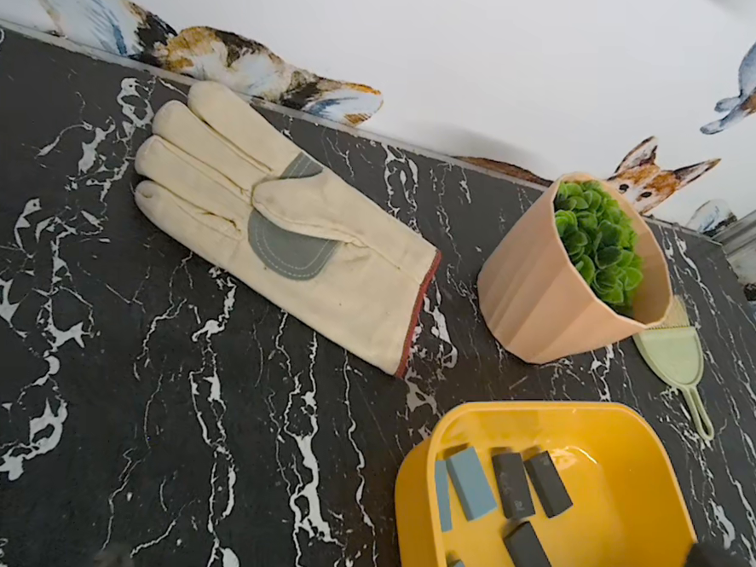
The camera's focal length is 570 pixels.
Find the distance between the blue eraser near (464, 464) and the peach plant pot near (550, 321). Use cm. roughly 12.1 centimetres
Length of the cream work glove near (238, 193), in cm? It comes to about 24.0 centimetres.
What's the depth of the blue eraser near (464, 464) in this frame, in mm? Close to 424 millimetres.
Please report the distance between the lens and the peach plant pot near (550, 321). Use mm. Estimated at 450 millimetres.
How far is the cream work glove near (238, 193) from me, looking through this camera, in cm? The cream work glove near (238, 193) sits about 43.1 centimetres away.
